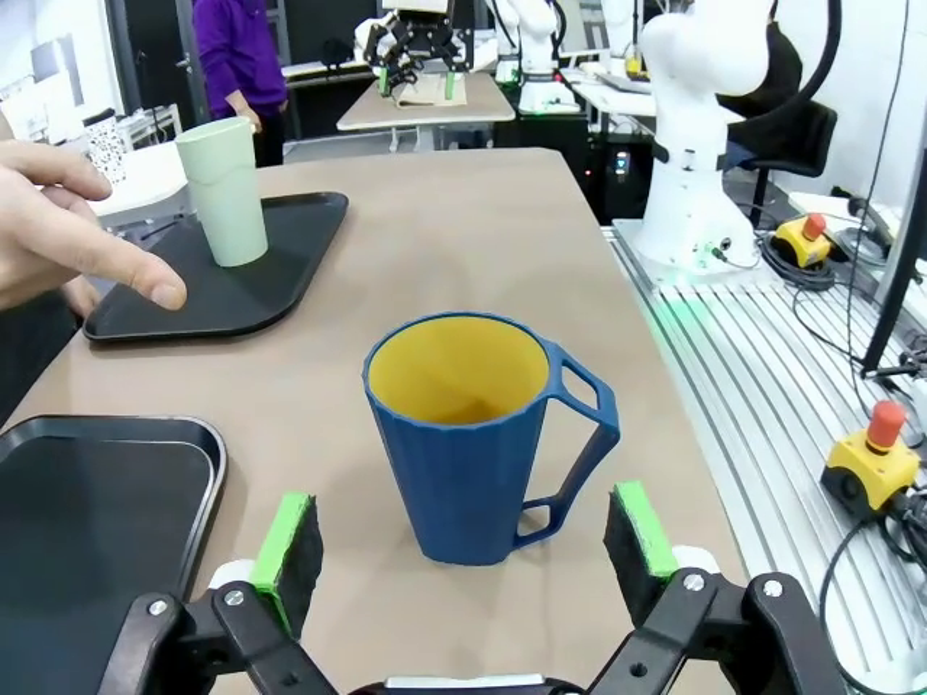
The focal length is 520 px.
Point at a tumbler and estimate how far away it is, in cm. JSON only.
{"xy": [225, 193], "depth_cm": 50.5}
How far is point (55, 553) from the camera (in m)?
0.25
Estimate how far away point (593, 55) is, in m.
2.47
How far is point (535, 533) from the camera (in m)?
0.27
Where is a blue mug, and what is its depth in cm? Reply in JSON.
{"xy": [478, 436], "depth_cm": 18.6}
